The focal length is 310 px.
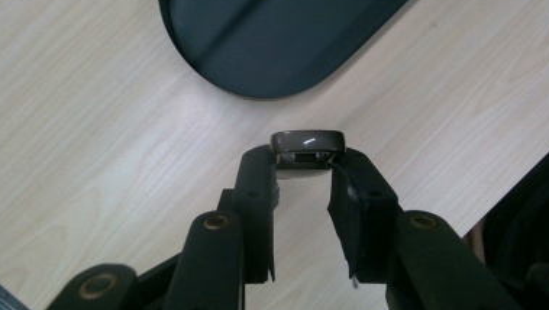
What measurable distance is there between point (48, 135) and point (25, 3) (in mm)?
104

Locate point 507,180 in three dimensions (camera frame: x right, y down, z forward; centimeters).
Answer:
(20.3, 2.2, 27.3)

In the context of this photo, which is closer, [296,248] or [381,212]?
[381,212]

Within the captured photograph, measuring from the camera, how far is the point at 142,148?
10.00 inches

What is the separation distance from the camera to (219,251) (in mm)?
63

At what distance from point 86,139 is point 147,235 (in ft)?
0.30

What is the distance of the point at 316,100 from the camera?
10.17 inches

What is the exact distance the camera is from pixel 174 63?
0.819 ft

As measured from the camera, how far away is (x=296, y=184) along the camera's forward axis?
0.862 ft

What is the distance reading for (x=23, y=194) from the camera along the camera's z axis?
9.94 inches

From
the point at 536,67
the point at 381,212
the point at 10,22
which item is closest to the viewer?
the point at 381,212

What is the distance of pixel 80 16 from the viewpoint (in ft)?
0.80

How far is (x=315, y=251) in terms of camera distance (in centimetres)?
26.9

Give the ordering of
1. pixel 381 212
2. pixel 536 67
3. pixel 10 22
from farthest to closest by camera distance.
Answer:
pixel 536 67, pixel 10 22, pixel 381 212

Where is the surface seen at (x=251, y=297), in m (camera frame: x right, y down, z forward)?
(-0.020, 0.122, 0.269)

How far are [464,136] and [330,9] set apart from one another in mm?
156

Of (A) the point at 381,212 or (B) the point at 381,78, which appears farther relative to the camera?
(B) the point at 381,78

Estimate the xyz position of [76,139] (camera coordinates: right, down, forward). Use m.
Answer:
(-0.161, -0.012, 0.251)

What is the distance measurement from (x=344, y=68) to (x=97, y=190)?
0.741 feet

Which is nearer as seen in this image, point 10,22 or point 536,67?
point 10,22

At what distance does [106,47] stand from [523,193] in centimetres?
40.8

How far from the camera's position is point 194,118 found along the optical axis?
0.834 feet

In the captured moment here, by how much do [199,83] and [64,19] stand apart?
0.382 ft
